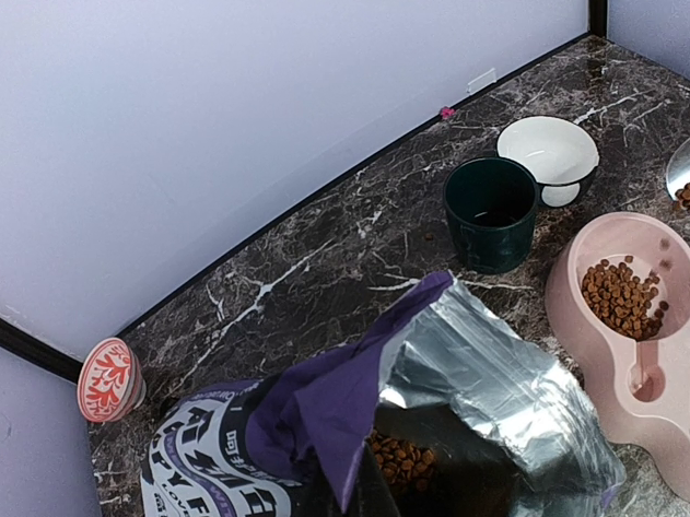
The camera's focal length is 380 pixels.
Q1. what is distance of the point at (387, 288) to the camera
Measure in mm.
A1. Roughly 394 mm

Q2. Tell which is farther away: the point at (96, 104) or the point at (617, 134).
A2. The point at (617, 134)

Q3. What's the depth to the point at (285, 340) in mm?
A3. Roughly 401 mm

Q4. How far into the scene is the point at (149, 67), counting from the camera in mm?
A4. Roughly 328 mm

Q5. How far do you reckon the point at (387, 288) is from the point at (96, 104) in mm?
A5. Roughly 378 mm

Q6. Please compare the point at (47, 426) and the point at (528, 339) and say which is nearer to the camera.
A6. The point at (528, 339)

